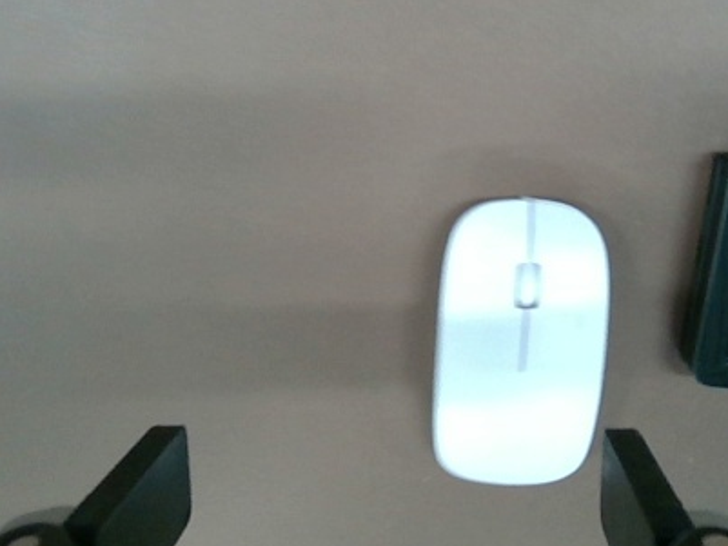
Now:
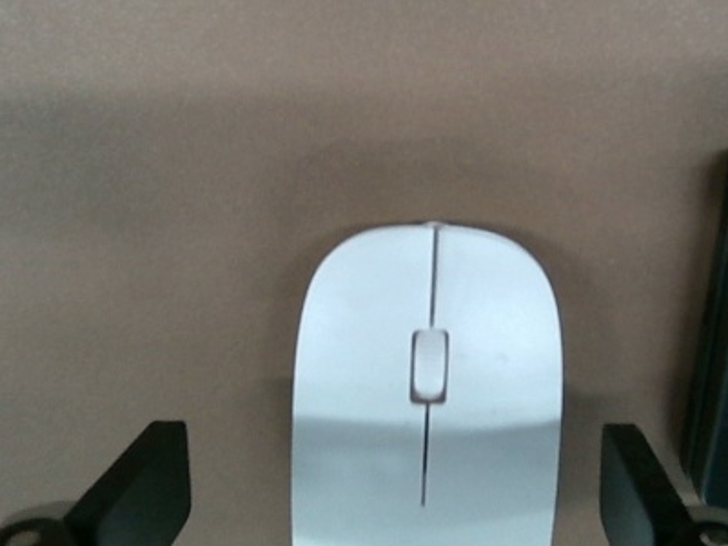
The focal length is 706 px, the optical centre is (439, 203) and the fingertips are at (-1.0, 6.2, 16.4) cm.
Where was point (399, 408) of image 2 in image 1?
[507, 311]
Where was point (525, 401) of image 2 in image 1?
[586, 308]
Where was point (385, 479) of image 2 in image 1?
[498, 355]
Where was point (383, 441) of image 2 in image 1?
[497, 331]
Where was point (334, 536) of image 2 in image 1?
[465, 391]
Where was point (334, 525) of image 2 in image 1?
[466, 385]
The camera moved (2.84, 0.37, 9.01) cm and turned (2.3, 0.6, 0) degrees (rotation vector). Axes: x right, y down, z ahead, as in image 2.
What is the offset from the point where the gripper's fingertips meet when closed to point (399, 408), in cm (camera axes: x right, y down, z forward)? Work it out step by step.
Same point in image 1: (507, 311)
Lens distortion: small
Corrected for the turn = (507, 311) rotated by (-2.3, -0.6, 0) degrees = (500, 340)
Shift in x = 500 − 399 = 101 px
Pixels from centre = 500 − 439 = 61 px
Depth = (focal length × move right − pixels from centre × move ahead) ÷ shift = (706 × 2.84 − 61 × 9.01) ÷ 101 = (2005.04 − 549.61) ÷ 101 = 1455.43 ÷ 101 = 14.4 cm
Right of the camera = (x − centre x) × depth ÷ focal length = (399 − 439) × 14.4 ÷ 706 = -0.8 cm
Down from the camera = (y − centre y) × depth ÷ focal length = (408 − 203) × 14.4 ÷ 706 = 4.2 cm
Offset = (right, down, depth) − fingertips = (-0.8, 4.2, 14.4) − (-1.0, 6.2, 16.4) = (0.2, -2.0, -2.0) cm
Between the fingers? no
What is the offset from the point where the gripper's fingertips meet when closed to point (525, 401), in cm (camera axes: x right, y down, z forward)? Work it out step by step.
Same point in image 1: (586, 308)
Lens distortion: small
Corrected for the turn = (586, 308) rotated by (-2.3, -0.6, 0) degrees = (579, 337)
Shift in y = 337 − 401 = -64 px
Pixels from centre = 337 − 203 = 134 px
Depth = (focal length × move down − pixels from centre × move ahead) ÷ shift = (706 × 0.37 − 134 × 9.01) ÷ (-64) = (261.22 − 1207.34) ÷ (-64) = -946.12 ÷ (-64) = 14.8 cm
Right of the camera = (x − centre x) × depth ÷ focal length = (525 − 439) × 14.8 ÷ 706 = 1.8 cm
Down from the camera = (y − centre y) × depth ÷ focal length = (401 − 203) × 14.8 ÷ 706 = 4.2 cm
Offset = (right, down, depth) − fingertips = (1.8, 4.2, 14.8) − (-1.0, 6.2, 16.4) = (2.8, -2.0, -1.6) cm
Between the fingers? no
